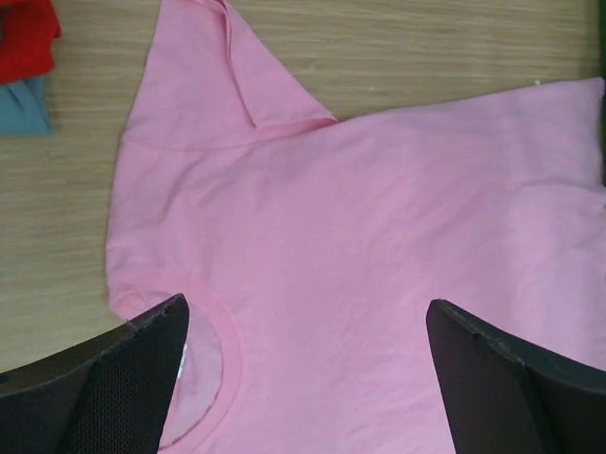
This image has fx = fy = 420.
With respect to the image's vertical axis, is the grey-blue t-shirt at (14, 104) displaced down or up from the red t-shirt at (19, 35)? down
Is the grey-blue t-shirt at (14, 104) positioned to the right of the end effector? no
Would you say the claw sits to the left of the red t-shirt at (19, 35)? no
